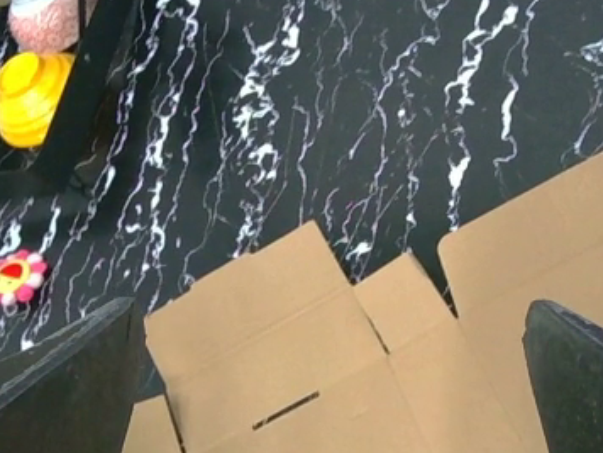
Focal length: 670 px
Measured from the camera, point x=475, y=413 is forty-five centimetres away.
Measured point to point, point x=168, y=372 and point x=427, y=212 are twenty-six centimetres apart.
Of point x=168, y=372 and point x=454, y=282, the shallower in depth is point x=454, y=282.
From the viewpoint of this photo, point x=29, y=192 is seventy centimetres away.
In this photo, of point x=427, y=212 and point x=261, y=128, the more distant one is point x=261, y=128.
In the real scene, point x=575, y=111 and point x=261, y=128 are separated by twenty-nine centimetres, point to point.
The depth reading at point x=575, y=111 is fifty-one centimetres.
